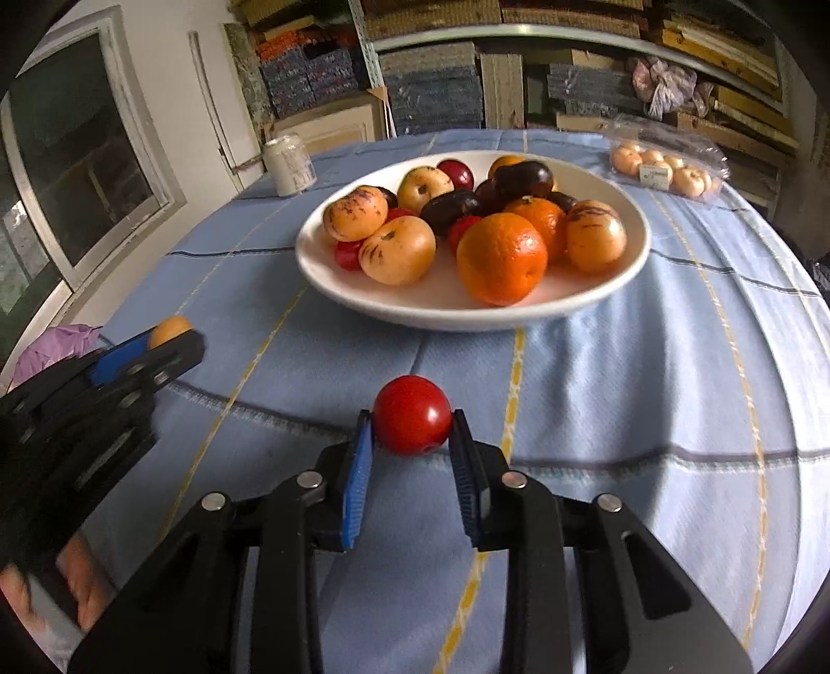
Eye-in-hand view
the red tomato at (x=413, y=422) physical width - 2.9cm
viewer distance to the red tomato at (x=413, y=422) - 10.7cm
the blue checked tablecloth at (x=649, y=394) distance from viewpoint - 12.3cm
